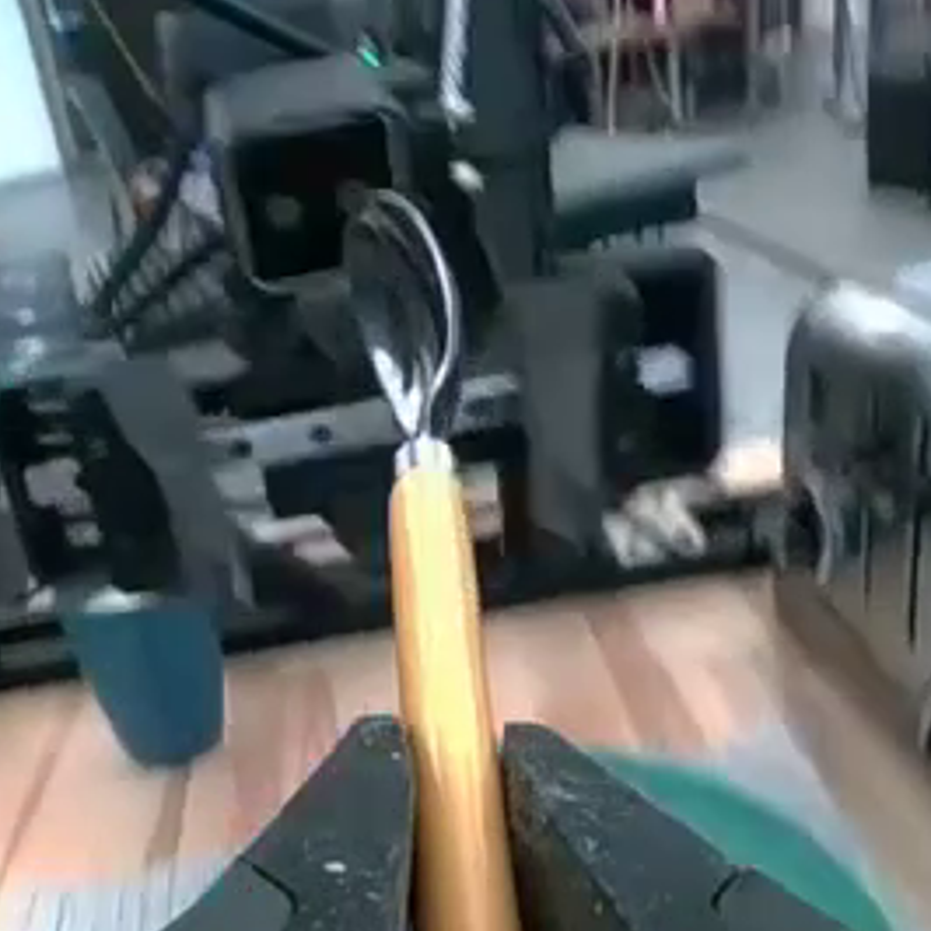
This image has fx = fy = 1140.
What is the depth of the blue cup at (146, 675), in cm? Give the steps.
Actual size ~ 6.8 cm
Opposite edges: (95, 697), (218, 646)
Size in pixels = sqrt((218 - 95)**2 + (697 - 646)**2) = 133 px
Depth = focal length * actual size / size in pixels = 1140 * 6.8 / 133 = 58.3 cm
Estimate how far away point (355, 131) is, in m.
0.29
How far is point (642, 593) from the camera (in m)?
0.69
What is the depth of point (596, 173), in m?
1.18
